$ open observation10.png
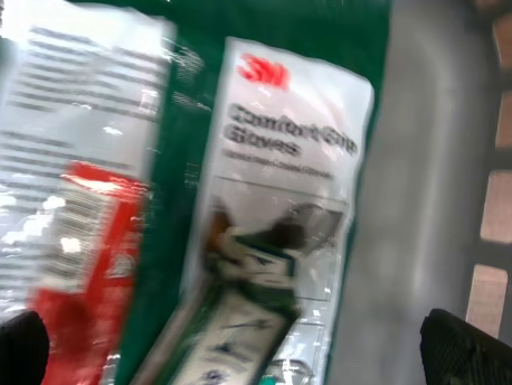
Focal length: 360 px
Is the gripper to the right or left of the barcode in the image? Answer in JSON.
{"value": "right"}

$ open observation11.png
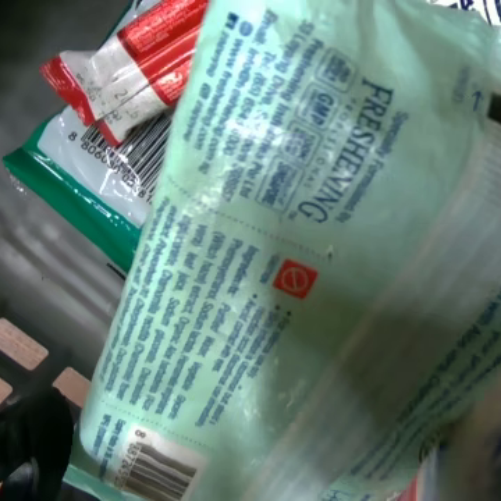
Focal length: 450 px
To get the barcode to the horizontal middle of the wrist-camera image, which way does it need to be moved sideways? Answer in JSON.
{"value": "right"}

